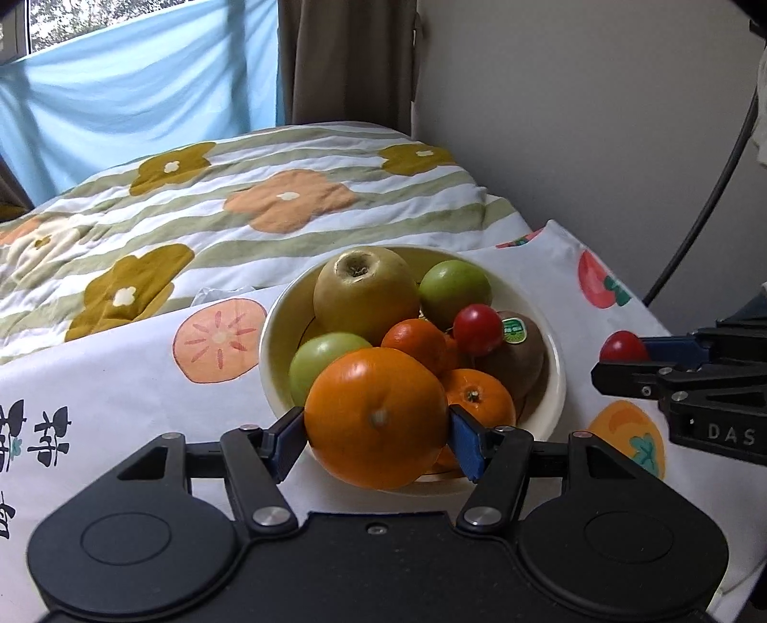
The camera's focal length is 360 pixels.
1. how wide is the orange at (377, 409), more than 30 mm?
yes
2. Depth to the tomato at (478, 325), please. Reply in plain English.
From the lens, the tomato at (478, 325) is about 208 mm away.
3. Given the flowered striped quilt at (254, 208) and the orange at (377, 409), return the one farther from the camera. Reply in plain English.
Between the flowered striped quilt and the orange at (377, 409), the one lying at greater depth is the flowered striped quilt.
